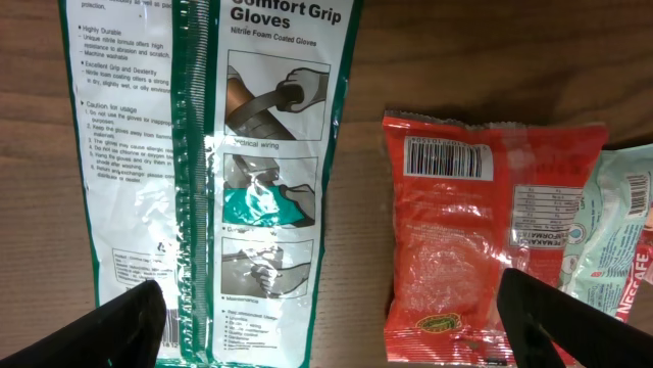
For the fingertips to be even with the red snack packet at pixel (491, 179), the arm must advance 7.8 centimeters.
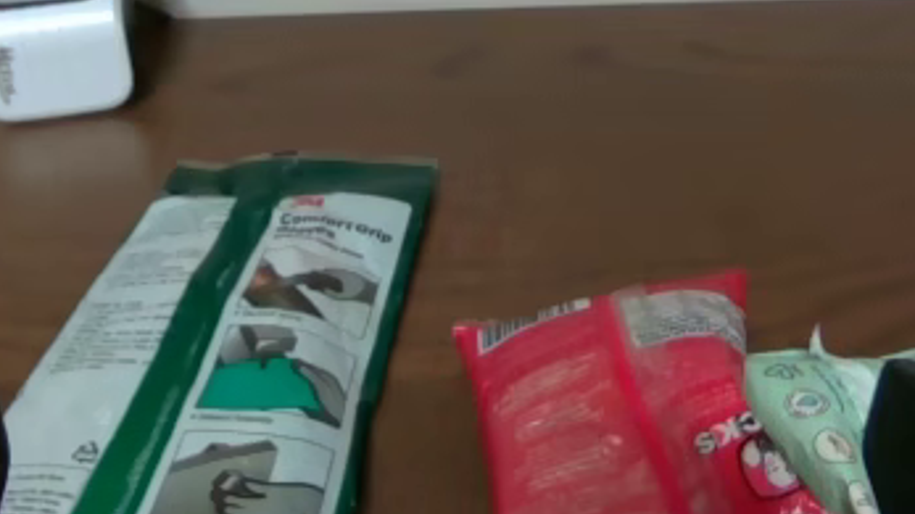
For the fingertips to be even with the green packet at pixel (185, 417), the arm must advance 14.5 centimeters.
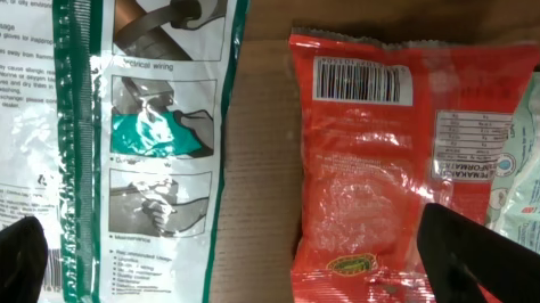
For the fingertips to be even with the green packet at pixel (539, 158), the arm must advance 9.7 centimeters.
